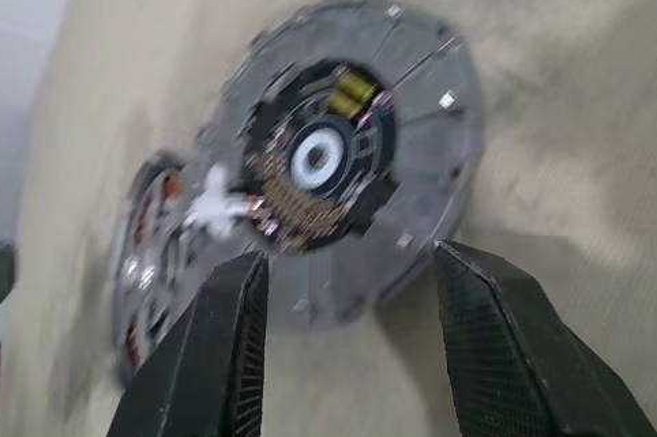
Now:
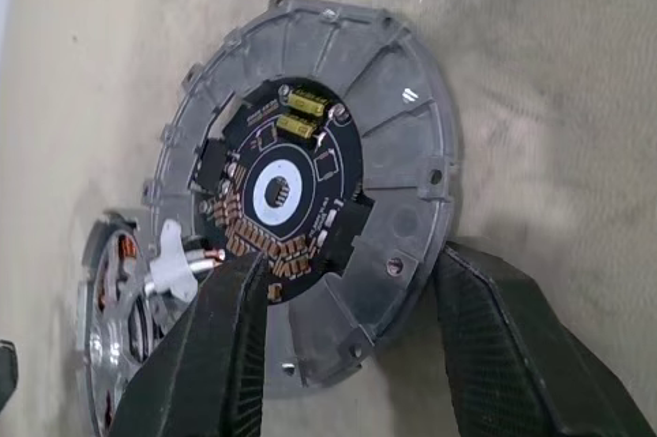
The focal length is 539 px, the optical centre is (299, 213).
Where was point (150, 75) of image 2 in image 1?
[207, 42]
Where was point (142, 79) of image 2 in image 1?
[199, 45]
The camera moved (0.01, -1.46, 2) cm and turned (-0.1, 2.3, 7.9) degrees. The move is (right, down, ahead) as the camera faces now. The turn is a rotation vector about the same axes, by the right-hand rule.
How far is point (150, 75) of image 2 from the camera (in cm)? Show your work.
Match in image 1: (207, 42)
Lens distortion: small
Corrected for the turn = (207, 42) rotated by (0.1, -2.3, -7.9) degrees = (162, 55)
Shift in y = 55 - 75 = -20 px
Pixels from centre = 55 - 213 = -158 px
Depth = (focal length × move down - pixels from centre × move ahead) / shift = (539 × (-1.46) - (-158) × 2) / (-20) = (-786.94 - (-316)) / (-20) = -470.94 / (-20) = 23.5 cm
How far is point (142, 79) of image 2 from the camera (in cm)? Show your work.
Match in image 1: (199, 45)
Lens distortion: small
Corrected for the turn = (199, 45) rotated by (0.1, -2.3, -7.9) degrees = (154, 59)
Shift in y = 59 - 79 = -20 px
Pixels from centre = 59 - 213 = -154 px
Depth = (focal length × move down - pixels from centre × move ahead) / shift = (539 × (-1.46) - (-154) × 2) / (-20) = (-786.94 - (-308)) / (-20) = -478.94 / (-20) = 23.9 cm
